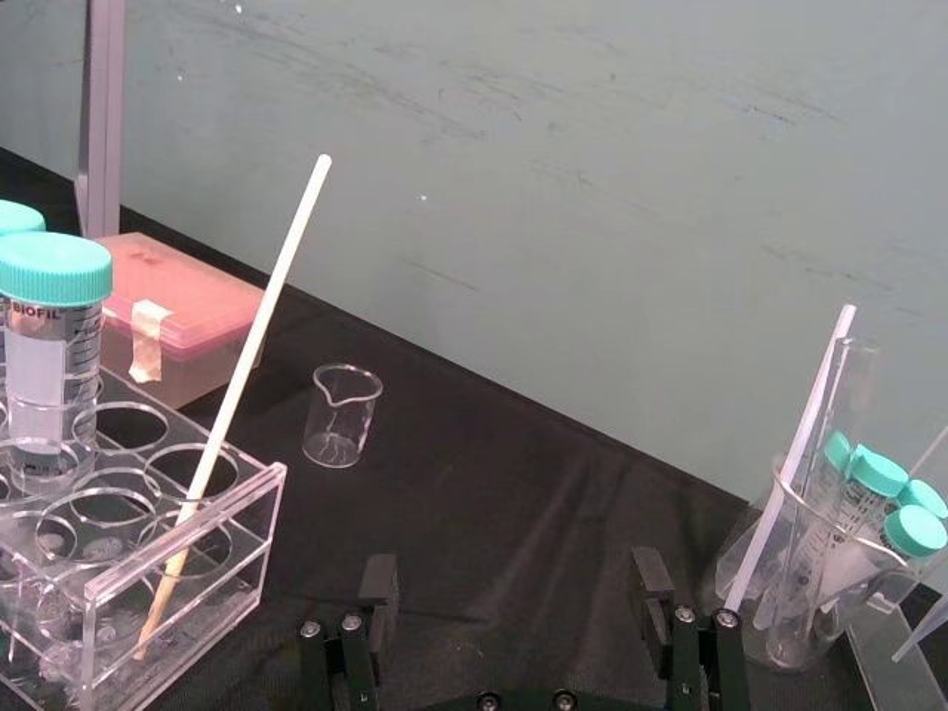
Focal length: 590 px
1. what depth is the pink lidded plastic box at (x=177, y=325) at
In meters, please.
Somewhere near 0.314 m.
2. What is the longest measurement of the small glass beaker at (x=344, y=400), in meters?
It's about 0.059 m long.
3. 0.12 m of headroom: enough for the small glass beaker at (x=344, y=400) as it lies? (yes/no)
yes
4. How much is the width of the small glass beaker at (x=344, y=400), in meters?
About 0.033 m, judging by the image.
